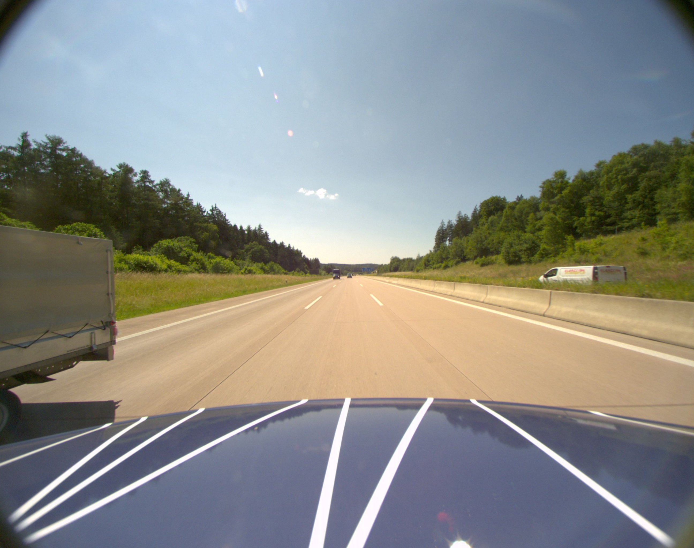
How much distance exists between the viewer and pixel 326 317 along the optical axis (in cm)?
942

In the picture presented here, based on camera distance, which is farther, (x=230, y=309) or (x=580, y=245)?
(x=580, y=245)

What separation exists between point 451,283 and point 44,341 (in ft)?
52.2

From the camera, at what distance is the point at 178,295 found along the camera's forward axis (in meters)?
16.7

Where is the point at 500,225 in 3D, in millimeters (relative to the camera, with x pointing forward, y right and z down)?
(70081, 43656, -14677)

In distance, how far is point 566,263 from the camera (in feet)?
124

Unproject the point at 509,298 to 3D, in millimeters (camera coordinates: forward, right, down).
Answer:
(9542, 6296, 850)

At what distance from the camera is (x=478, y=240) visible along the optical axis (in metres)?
74.8

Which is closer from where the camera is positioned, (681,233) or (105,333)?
(105,333)

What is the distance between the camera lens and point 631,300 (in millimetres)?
5666

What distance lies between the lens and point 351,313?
997 centimetres

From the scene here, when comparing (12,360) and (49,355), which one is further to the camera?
(49,355)

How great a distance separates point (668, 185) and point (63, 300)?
6321 centimetres

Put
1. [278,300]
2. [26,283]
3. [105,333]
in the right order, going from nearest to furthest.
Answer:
[26,283] → [105,333] → [278,300]

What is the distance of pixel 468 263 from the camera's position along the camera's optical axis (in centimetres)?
7389

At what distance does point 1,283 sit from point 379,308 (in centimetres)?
1009

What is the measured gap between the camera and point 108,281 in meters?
3.28

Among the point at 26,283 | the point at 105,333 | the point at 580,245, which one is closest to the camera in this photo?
the point at 26,283

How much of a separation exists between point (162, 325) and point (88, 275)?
691cm

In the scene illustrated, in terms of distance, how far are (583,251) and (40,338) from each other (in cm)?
5347

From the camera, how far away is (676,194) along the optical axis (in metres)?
34.4

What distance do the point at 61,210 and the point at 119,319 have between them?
68.0 meters

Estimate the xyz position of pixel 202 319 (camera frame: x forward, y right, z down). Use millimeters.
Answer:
(9683, -5818, 1703)
